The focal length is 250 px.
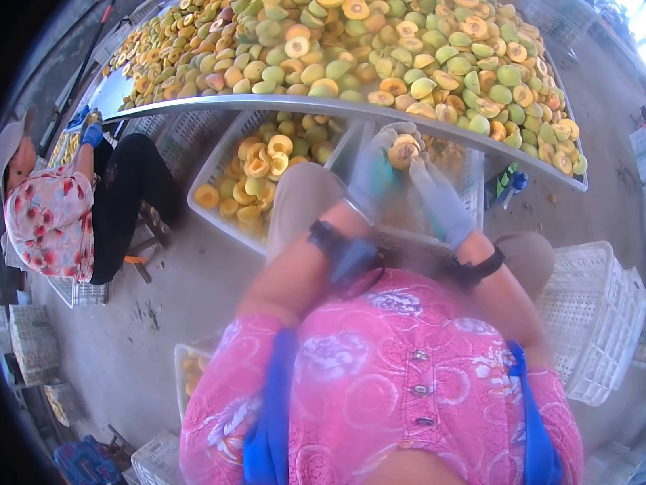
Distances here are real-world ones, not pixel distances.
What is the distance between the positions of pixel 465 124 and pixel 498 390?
49.3cm

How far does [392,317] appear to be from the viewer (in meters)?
0.27

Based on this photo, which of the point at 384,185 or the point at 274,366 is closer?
the point at 274,366

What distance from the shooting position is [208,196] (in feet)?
2.15

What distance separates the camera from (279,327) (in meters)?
0.27

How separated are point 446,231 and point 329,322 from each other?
0.659ft

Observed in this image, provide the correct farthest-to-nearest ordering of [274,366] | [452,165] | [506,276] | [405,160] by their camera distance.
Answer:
[452,165] → [405,160] → [506,276] → [274,366]

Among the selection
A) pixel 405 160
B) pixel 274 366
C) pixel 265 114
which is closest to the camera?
pixel 274 366

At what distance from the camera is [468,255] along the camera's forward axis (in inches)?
11.79

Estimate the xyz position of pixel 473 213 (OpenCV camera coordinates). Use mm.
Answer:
(392, -79, 565)

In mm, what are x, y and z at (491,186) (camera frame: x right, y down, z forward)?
(537, -186, 652)

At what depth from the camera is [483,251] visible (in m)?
0.29

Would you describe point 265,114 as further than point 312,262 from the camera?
Yes

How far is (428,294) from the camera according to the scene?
319mm

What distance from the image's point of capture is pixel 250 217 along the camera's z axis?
0.64 m

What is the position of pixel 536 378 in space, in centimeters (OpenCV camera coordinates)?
(22.8, 15.3, 16.5)

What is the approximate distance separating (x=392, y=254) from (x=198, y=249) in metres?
0.75

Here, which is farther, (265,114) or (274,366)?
(265,114)

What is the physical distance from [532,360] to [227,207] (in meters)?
0.78

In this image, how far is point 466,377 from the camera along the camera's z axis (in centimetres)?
17.4

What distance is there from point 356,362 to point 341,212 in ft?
0.73

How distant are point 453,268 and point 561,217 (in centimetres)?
94.3

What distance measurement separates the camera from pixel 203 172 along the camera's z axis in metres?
0.66
